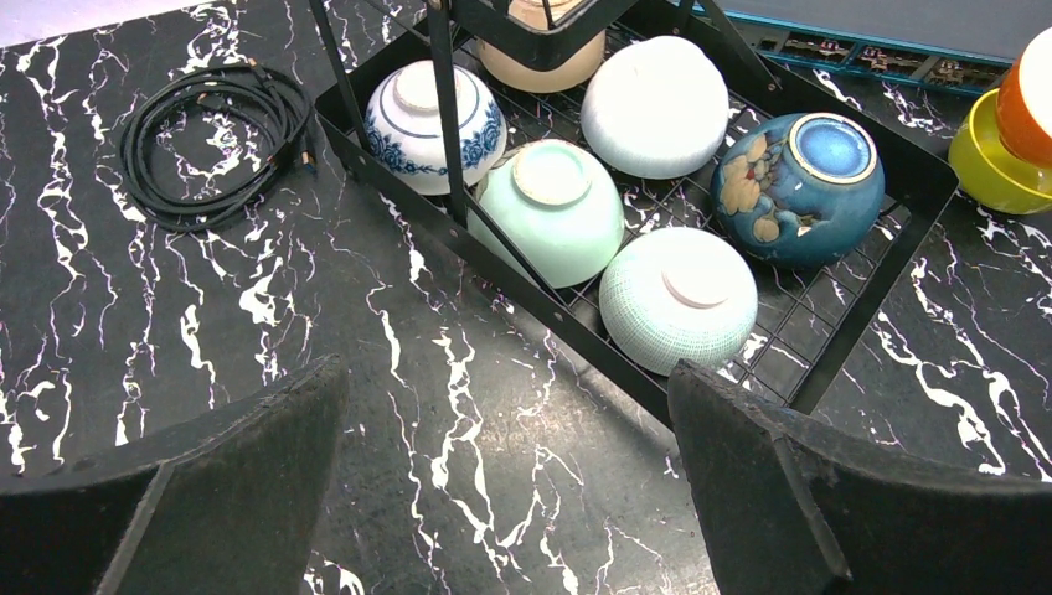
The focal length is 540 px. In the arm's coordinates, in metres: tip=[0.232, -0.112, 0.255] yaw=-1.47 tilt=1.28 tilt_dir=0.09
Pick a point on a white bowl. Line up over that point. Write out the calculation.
White bowl: pixel (655, 108)
Where the gripper would land: (501, 466)
Error right in the image ≈ 0.110 m
Error up in the image ≈ 0.245 m
Image right, in the arm's axes = (cos(yaw), sin(yaw)) = (cos(-1.47), sin(-1.47)) = (0.101, -0.995)
Image up, in the arm's axes = (-sin(yaw), cos(yaw)) = (0.995, 0.101)
Move = error right · image right + error up · image up = 0.110 · (0.101, -0.995) + 0.245 · (0.995, 0.101) = (0.255, -0.085) m
Target = tip + move = (0.232, -0.112) + (0.255, -0.085) = (0.487, -0.197) m
Distance to move = √(0.255² + (-0.085)²) = 0.269 m
Already lined up (within 0.02 m)? 0.269 ≥ 0.02, so no
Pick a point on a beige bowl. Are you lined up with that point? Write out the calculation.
Beige bowl: pixel (524, 83)
Where the gripper would land: (501, 466)
Error right in the image ≈ 0.016 m
Error up in the image ≈ 0.314 m
Image right, in the arm's axes = (cos(yaw), sin(yaw)) = (cos(-1.47), sin(-1.47)) = (0.101, -0.995)
Image up, in the arm's axes = (-sin(yaw), cos(yaw)) = (0.995, 0.101)
Move = error right · image right + error up · image up = 0.016 · (0.101, -0.995) + 0.314 · (0.995, 0.101) = (0.314, 0.016) m
Target = tip + move = (0.232, -0.112) + (0.314, 0.016) = (0.546, -0.096) m
Distance to move = √(0.314² + 0.016²) = 0.314 m
Lined up (within 0.02 m)? 0.314 ≥ 0.02, so no
